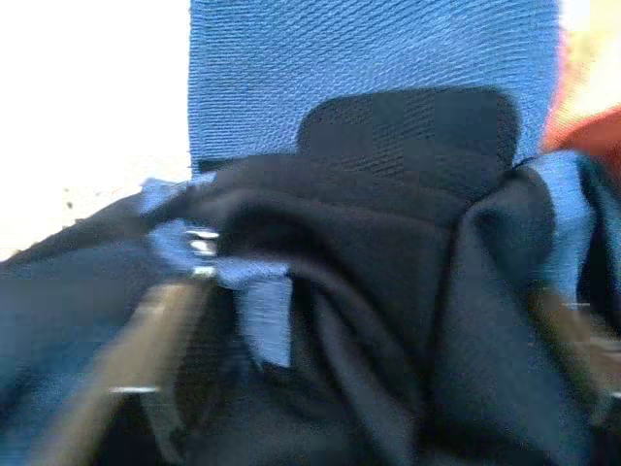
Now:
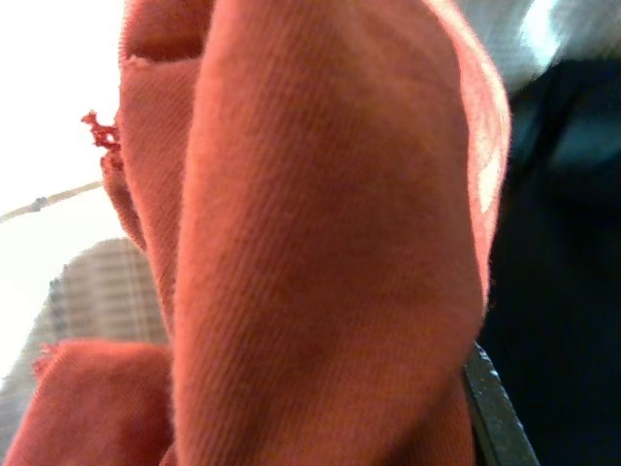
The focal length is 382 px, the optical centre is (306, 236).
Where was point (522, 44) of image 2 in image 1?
out of view
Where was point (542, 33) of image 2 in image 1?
out of view
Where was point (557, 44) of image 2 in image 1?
out of view
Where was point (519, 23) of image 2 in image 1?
out of view
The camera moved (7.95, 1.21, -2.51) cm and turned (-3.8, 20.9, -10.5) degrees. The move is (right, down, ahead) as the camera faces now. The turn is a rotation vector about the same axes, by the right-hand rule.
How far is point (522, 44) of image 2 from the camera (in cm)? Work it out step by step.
Same point in image 1: out of view, so can't triangulate
Depth by eye: about 20.5 cm
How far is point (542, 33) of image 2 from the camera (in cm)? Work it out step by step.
Same point in image 1: out of view, so can't triangulate
Depth by eye: about 20.8 cm
